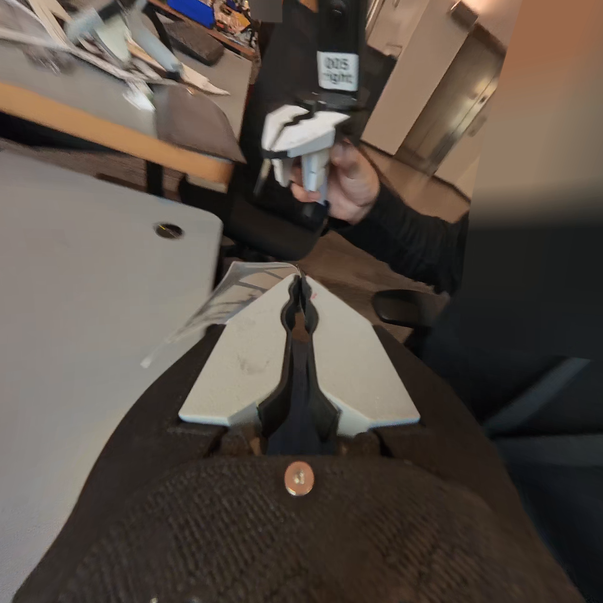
pixel (148, 216)/pixel (578, 567) closer to camera: Pixel (578, 567)
shallower of pixel (295, 168) and pixel (0, 376): Pixel (0, 376)
distance pixel (0, 376) to pixel (148, 216): 23 cm
estimated depth of pixel (236, 444): 6 cm
viewer distance to pixel (32, 48): 33 cm
pixel (295, 168) to pixel (236, 444) straight line: 28 cm
Euclidean pixel (457, 58)–pixel (32, 48): 667 cm
pixel (457, 58) camera depth: 457 cm
